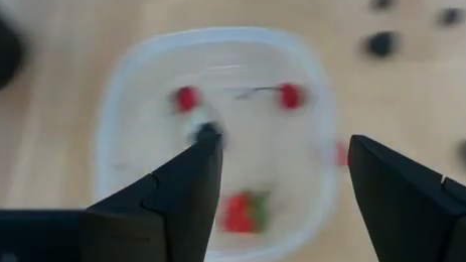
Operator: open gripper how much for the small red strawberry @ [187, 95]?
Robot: around 2.0 cm
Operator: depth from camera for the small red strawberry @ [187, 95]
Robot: around 26.4 cm
